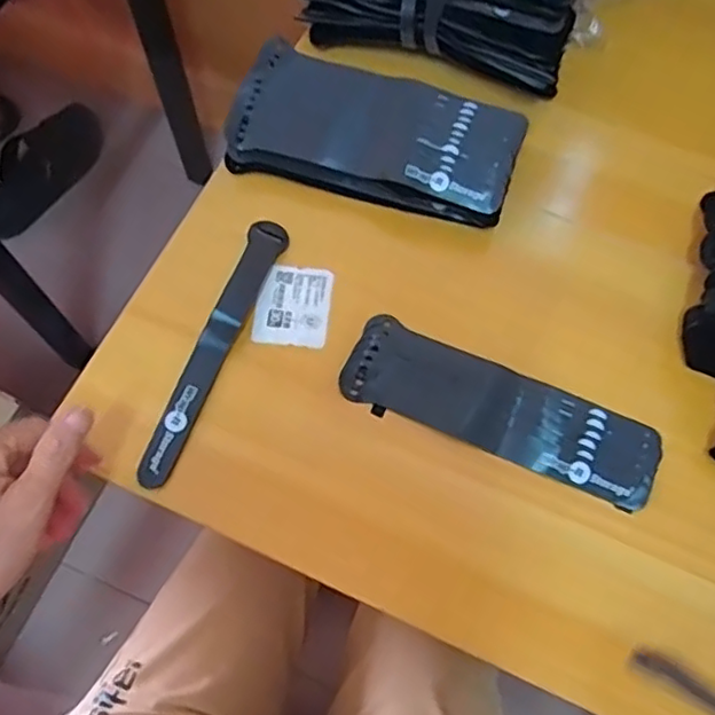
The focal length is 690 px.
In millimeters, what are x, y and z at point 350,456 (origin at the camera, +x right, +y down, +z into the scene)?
(-5, 63, 439)

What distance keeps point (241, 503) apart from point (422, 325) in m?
0.164

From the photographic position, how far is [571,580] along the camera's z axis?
409 mm

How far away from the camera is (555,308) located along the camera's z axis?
1.582ft

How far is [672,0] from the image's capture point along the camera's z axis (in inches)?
22.84

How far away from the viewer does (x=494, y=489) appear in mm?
431

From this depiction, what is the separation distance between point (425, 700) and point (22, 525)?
279mm

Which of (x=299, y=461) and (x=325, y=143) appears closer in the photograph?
(x=299, y=461)

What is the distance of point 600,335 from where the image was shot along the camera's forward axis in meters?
0.474

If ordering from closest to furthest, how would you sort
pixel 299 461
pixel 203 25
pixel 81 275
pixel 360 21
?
pixel 299 461
pixel 360 21
pixel 203 25
pixel 81 275

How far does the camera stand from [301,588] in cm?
49.9

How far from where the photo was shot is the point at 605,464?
1.392 feet

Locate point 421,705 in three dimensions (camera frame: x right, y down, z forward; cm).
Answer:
(4.1, 22.6, 45.0)

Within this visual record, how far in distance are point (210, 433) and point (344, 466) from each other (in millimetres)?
87

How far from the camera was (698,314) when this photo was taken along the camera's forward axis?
45.2cm

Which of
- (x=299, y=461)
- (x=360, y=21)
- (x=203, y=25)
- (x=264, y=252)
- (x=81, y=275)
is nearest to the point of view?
(x=299, y=461)

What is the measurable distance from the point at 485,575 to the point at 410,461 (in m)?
0.083

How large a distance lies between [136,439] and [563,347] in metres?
0.283

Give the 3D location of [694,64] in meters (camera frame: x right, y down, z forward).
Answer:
(0.295, -0.256, 0.604)

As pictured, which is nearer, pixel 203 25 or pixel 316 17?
pixel 316 17

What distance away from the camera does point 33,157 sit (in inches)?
43.53

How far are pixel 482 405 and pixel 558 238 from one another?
0.525 ft

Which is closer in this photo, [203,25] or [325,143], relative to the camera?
[325,143]
